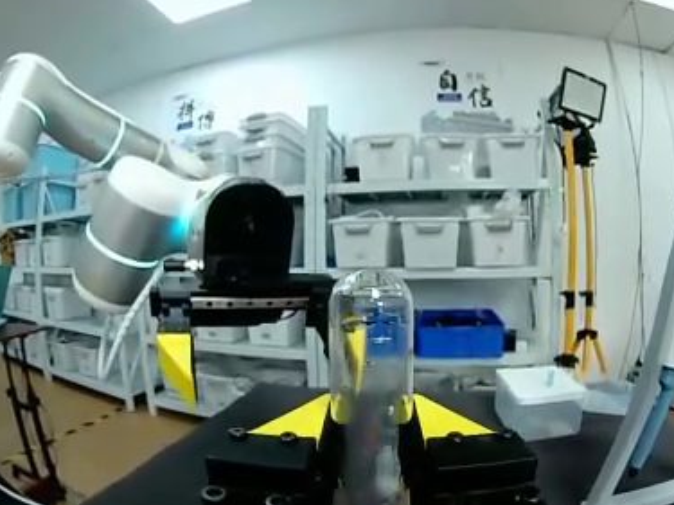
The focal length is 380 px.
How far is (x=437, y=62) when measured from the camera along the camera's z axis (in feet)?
7.475

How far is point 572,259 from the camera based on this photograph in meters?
1.445

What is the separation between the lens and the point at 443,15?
213.2 centimetres

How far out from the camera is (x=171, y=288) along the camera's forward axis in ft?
0.832

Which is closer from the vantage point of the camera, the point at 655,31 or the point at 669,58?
the point at 655,31

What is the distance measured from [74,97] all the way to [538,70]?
102.55 inches

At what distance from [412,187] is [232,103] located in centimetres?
167.1

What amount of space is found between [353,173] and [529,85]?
4.452ft

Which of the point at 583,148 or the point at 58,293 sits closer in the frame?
the point at 583,148

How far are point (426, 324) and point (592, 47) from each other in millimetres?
2325

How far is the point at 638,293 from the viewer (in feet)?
6.171

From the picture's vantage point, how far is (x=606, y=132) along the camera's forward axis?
1.969 meters

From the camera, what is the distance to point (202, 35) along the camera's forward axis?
236.5 cm

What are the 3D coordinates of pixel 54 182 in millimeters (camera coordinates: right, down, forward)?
(-2573, -638, 2690)

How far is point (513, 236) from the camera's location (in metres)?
1.584

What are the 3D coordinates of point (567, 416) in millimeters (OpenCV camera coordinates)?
(294, 213, 392)

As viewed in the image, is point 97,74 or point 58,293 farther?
point 97,74
